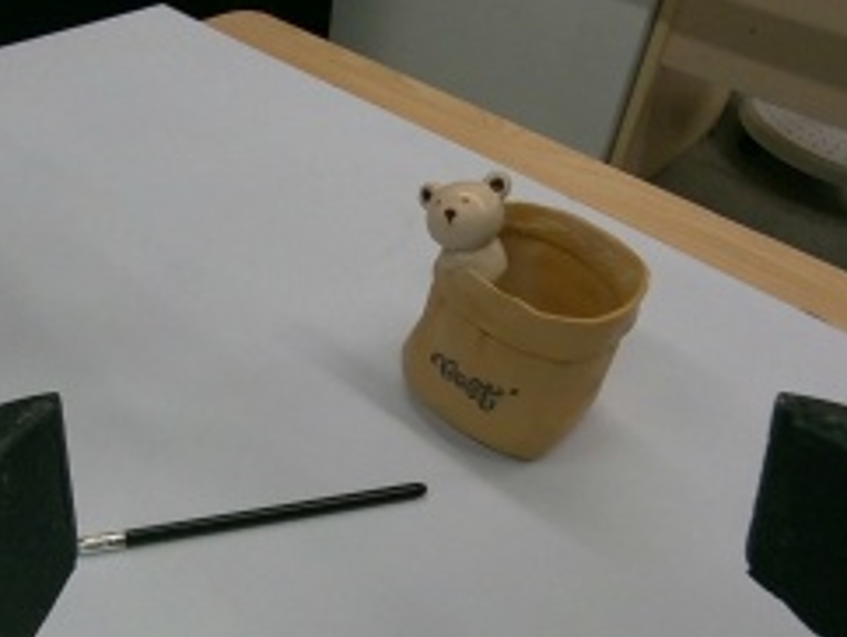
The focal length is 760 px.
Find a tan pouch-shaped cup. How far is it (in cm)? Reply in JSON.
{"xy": [509, 348], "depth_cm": 27.5}
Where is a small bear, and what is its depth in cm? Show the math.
Position in the image: (463, 204)
Edge pixels: (465, 183), (465, 267)
Size in the image = 267 − 183 = 84 px
Physical size ≈ 2.9 cm
Distance = focal length × physical size ÷ size in the image = 760 × 2.9 ÷ 84 = 26.2 cm
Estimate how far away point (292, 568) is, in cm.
27.0
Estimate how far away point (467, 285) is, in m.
0.276
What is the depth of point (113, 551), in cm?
27.0
